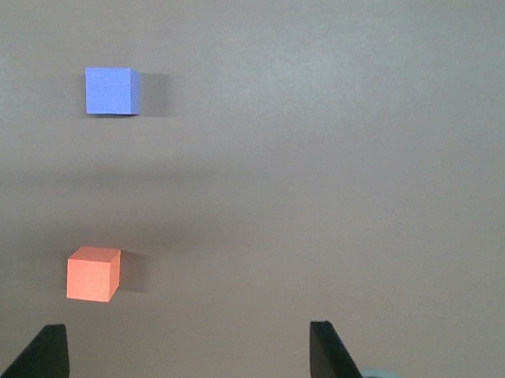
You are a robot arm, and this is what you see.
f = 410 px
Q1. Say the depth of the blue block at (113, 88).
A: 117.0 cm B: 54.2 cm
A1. B

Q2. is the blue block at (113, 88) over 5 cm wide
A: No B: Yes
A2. B

